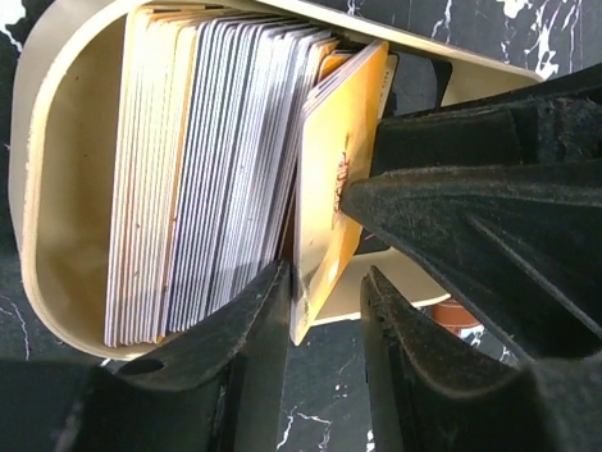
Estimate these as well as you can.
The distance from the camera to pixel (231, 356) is 8.0 centimeters.
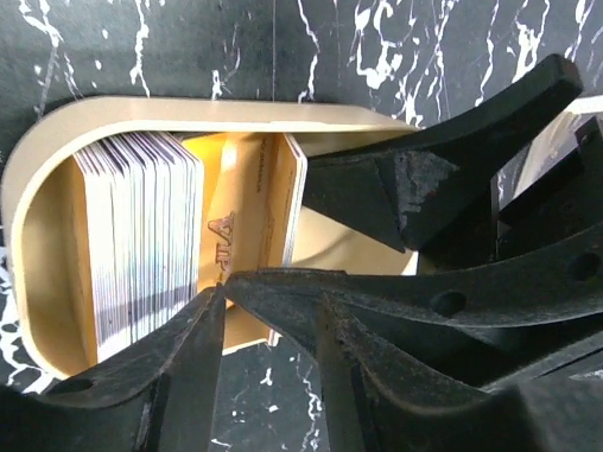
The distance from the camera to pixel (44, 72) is 15.0 centimeters.
